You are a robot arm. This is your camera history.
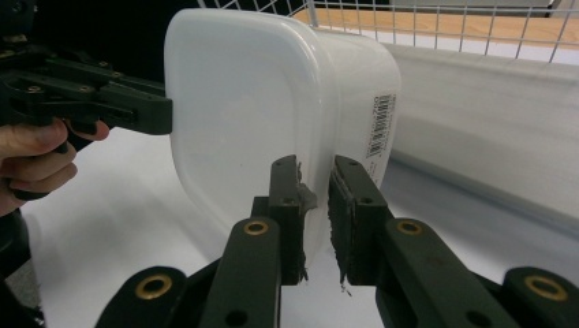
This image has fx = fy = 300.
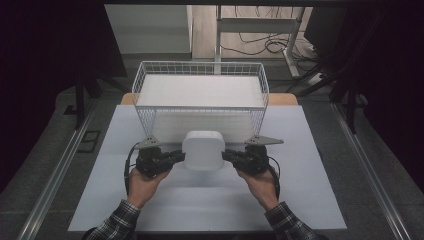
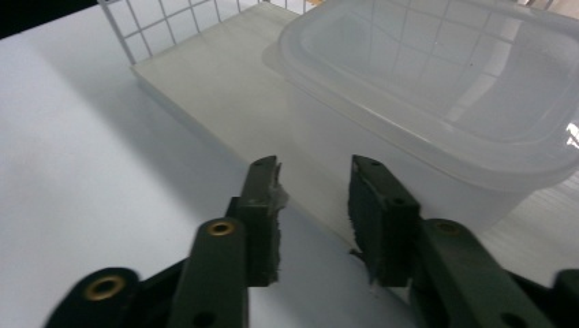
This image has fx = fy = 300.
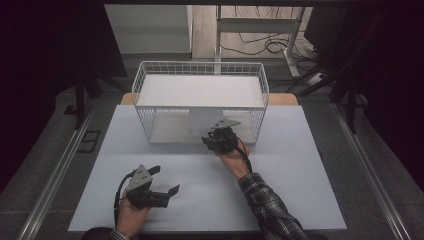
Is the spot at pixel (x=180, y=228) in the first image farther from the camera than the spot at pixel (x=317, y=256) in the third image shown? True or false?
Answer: True.
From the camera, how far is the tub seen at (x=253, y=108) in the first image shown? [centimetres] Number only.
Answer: 13.9
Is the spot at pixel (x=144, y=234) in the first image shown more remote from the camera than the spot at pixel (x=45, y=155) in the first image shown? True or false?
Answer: True.
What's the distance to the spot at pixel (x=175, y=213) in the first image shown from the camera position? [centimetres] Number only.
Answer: 29.9
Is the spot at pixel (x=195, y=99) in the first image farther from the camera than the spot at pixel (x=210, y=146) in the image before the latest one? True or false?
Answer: False.
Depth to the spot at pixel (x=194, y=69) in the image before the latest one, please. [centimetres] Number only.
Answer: 23.6
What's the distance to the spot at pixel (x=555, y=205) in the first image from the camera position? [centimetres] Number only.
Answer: 18.3
